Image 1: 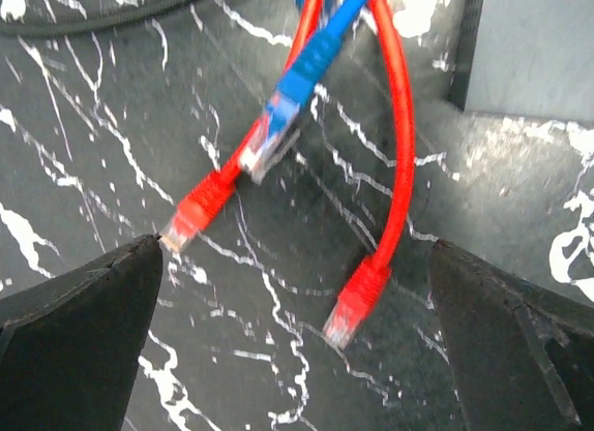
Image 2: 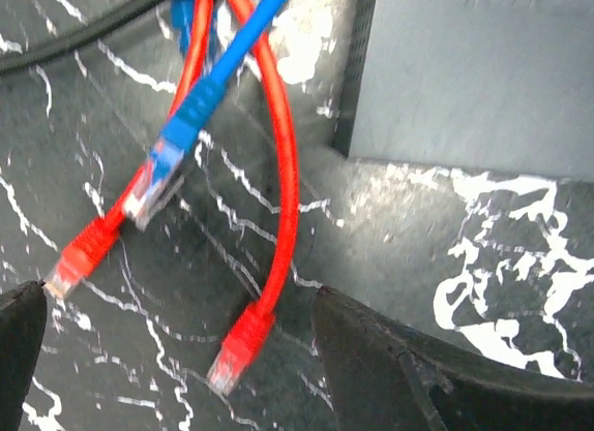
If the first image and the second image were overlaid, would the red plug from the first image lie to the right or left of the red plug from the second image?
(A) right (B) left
A
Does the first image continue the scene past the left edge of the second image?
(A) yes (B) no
A
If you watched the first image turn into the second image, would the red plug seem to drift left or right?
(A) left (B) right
A
